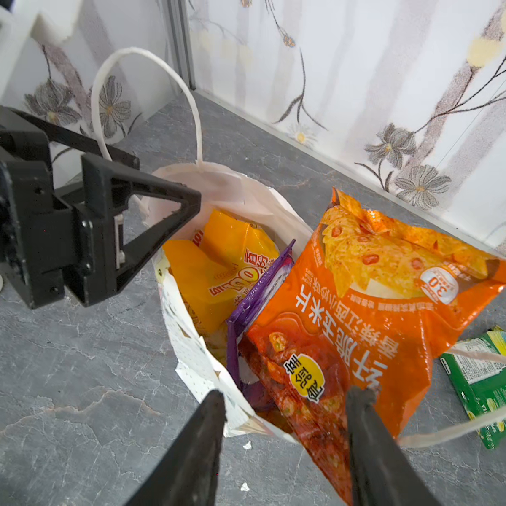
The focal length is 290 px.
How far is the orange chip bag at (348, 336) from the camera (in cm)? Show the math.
Physical size: about 13.5 cm
Edges: (288, 421), (427, 229)
Size in pixels = sqrt((427 - 288)^2 + (421 - 229)^2) = 237 px
Depth = focal length * physical size / size in pixels = 290 * 13.5 / 237 = 16.5 cm
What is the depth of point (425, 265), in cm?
15.4
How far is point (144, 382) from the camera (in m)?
0.40
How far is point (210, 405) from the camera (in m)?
0.08
